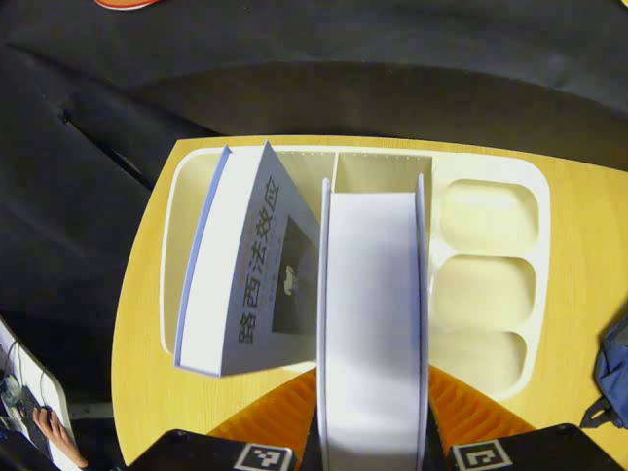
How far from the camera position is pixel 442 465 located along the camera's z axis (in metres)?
0.055

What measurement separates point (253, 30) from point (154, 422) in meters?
0.682

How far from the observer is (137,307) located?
1.532 ft

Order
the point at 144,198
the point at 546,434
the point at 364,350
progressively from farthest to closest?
the point at 144,198 → the point at 364,350 → the point at 546,434

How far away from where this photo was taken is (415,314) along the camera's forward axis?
106mm

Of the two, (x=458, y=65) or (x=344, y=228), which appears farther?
(x=458, y=65)

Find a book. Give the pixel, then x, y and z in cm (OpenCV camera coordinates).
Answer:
(373, 341), at (2.1, 4.4, 10.5)

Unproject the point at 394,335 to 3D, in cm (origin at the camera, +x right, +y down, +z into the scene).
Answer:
(2.9, 4.2, 10.4)

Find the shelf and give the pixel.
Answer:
(486, 187)

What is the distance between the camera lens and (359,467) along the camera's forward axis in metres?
0.079

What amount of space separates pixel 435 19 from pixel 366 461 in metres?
0.363

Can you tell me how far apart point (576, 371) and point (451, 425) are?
17.42 inches

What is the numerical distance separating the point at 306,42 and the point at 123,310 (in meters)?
0.549

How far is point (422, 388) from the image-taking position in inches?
3.57

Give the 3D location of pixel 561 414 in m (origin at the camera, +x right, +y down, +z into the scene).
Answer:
(0.354, 0.318, 0.273)

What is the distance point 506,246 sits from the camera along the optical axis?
22.5 centimetres

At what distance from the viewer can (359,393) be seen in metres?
0.097

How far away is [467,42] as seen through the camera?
0.221m

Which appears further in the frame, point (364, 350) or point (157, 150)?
point (157, 150)
